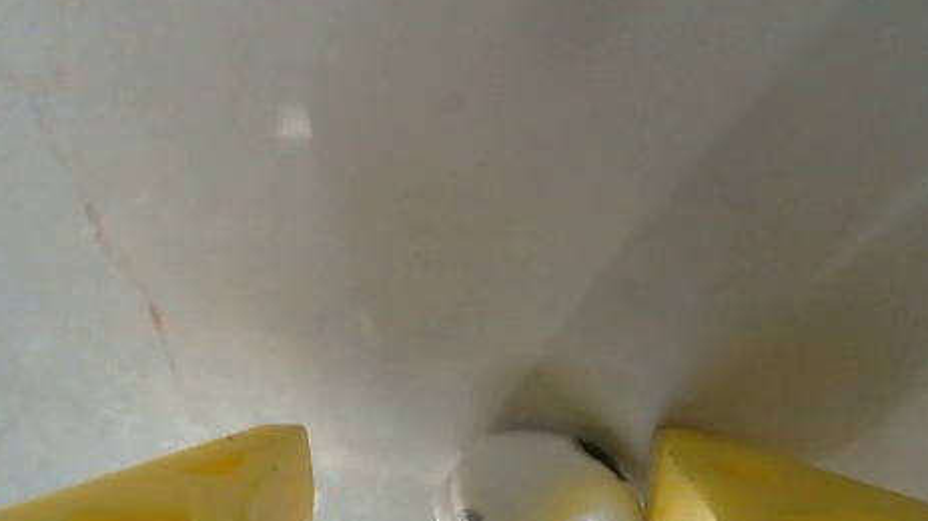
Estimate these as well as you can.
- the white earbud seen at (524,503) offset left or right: 5 mm right
